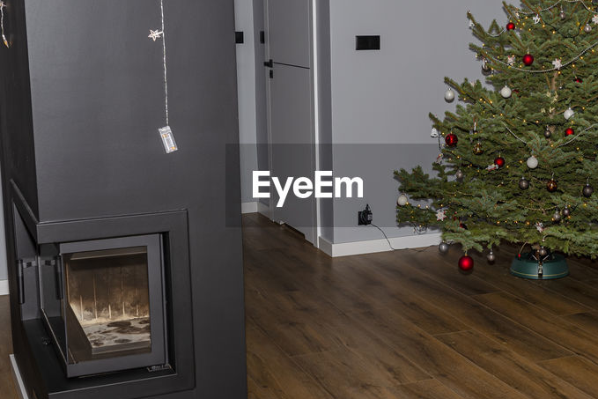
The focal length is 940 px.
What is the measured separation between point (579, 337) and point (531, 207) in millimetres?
818

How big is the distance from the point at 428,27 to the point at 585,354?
8.01 feet

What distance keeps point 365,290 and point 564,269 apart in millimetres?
1082

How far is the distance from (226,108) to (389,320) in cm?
196

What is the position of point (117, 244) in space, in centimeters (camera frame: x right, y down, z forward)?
(-50, 12, 266)

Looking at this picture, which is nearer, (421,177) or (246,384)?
(246,384)

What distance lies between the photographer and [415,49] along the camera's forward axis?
5563mm

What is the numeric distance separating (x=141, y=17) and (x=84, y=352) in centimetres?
96

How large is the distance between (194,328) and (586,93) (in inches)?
100

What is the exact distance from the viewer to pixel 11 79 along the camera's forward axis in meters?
3.09

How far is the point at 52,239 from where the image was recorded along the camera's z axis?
8.49 feet

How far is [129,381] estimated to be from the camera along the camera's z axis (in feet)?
9.00

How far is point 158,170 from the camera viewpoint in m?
2.66

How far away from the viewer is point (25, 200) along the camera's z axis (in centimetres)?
295

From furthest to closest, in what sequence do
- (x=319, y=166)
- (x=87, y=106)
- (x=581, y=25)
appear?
1. (x=319, y=166)
2. (x=581, y=25)
3. (x=87, y=106)

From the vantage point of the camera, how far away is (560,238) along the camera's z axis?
4518mm

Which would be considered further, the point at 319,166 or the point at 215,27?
the point at 319,166

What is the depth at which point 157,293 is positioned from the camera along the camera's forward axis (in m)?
2.72

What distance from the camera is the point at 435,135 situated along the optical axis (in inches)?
220

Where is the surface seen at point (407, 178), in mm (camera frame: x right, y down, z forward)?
(608, -119, 5261)

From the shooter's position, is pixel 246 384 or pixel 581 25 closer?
pixel 246 384

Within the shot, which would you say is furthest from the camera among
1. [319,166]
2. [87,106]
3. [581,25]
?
[319,166]

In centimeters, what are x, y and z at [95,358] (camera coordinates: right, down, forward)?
(-57, 45, 275)
